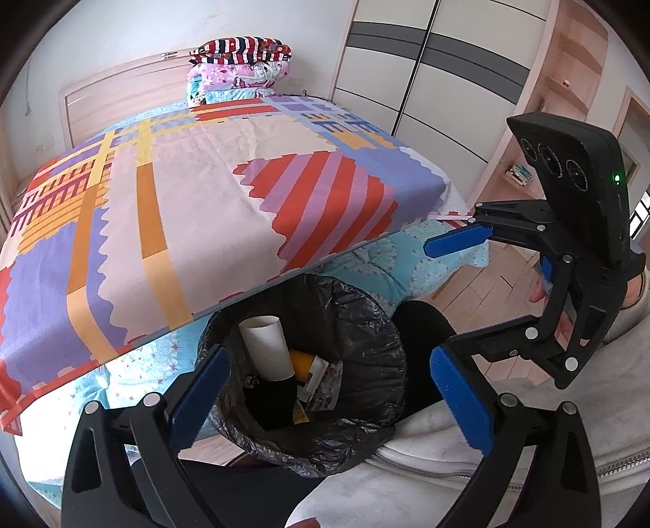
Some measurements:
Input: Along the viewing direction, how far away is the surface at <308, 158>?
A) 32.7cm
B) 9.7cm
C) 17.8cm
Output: A) 32.7cm
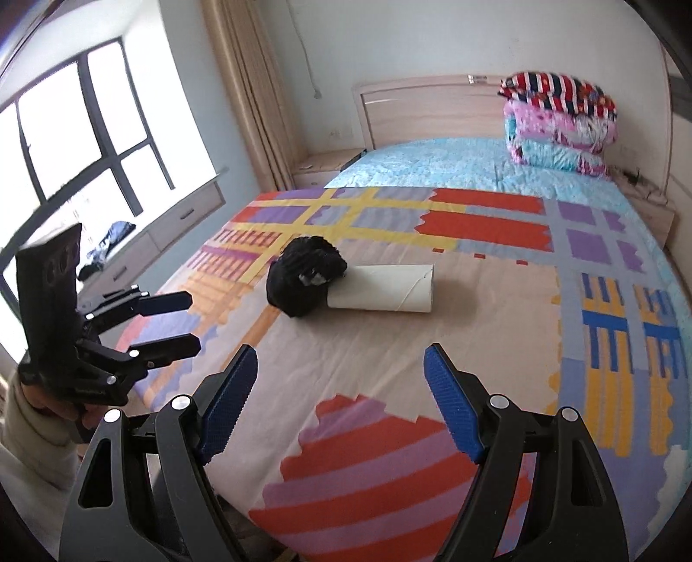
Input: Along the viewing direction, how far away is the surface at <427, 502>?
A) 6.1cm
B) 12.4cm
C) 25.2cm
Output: B) 12.4cm
